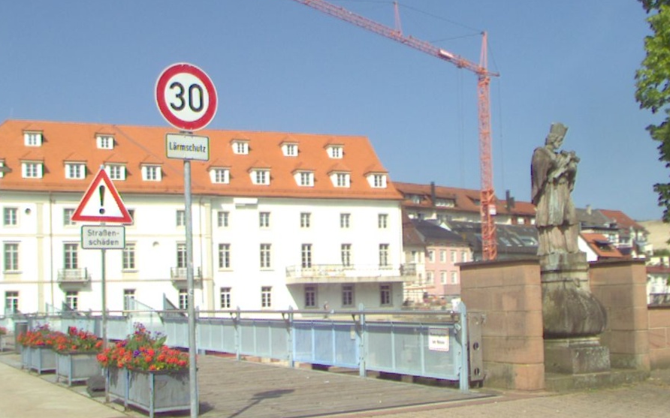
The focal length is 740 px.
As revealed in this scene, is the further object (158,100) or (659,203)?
(659,203)

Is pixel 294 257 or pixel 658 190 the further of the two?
pixel 294 257

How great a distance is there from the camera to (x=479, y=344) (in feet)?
31.8

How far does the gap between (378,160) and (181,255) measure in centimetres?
2143

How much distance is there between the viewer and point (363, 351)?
11.3 meters

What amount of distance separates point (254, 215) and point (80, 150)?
15823 millimetres

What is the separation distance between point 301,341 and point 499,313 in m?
4.40

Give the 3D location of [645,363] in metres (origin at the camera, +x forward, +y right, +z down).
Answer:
(10.36, 4.27, 2.06)

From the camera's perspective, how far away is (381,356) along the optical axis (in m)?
10.9

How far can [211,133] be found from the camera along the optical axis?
23.3 feet

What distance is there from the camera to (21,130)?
62.9 metres

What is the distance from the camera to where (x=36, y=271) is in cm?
5606

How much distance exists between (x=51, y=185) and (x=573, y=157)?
175ft

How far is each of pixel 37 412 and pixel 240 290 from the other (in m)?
54.8

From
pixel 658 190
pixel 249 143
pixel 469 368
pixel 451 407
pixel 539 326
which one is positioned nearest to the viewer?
pixel 451 407

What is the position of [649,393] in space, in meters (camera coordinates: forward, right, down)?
(9.33, 3.89, 2.22)

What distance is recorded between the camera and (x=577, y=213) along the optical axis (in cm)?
1029

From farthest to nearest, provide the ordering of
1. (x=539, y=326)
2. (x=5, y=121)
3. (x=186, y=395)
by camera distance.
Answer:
(x=5, y=121) → (x=539, y=326) → (x=186, y=395)

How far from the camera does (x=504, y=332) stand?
9.54 metres

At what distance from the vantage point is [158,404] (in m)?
7.34

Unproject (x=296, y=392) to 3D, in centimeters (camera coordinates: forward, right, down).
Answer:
(951, -51, 231)

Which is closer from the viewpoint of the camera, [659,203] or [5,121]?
[659,203]

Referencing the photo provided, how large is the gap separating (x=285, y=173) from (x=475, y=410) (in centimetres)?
6046
